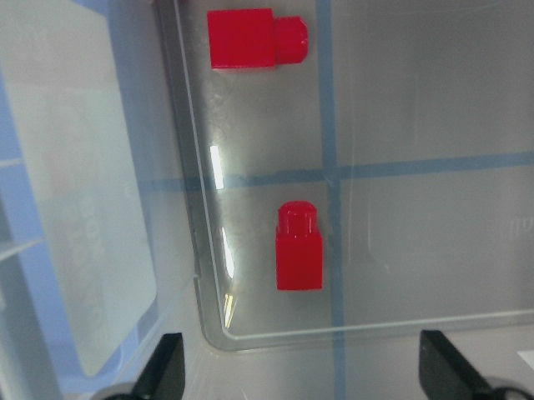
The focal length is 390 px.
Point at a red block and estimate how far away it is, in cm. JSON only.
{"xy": [299, 241], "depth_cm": 25.2}
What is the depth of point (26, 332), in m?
0.126
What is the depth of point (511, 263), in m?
0.294
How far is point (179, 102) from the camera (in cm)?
26.4
